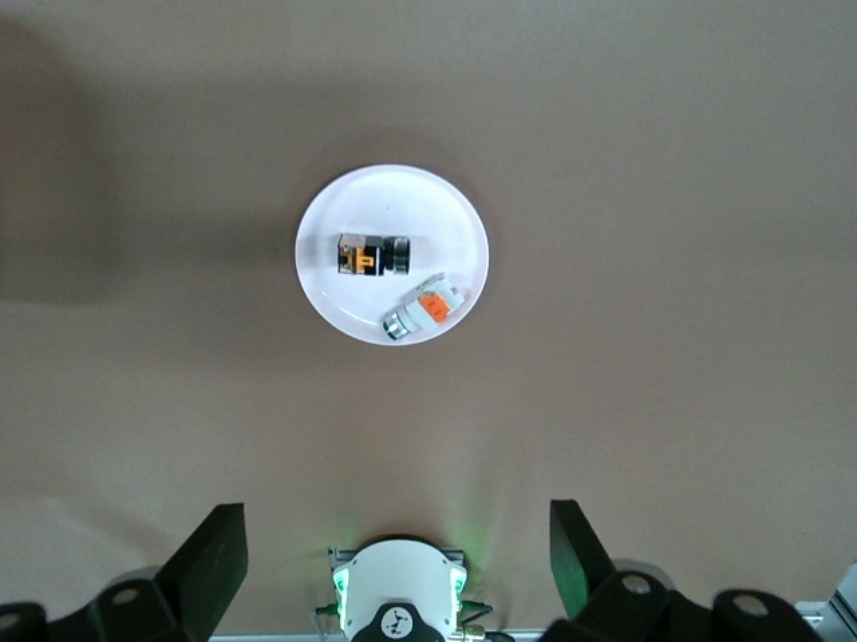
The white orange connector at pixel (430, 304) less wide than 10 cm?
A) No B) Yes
B) Yes
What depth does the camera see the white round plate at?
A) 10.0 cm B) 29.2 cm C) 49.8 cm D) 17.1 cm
C) 49.8 cm
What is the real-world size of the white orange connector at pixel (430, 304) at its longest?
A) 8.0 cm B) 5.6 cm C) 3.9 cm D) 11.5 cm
A) 8.0 cm
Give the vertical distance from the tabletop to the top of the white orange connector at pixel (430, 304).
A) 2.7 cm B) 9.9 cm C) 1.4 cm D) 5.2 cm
A) 2.7 cm
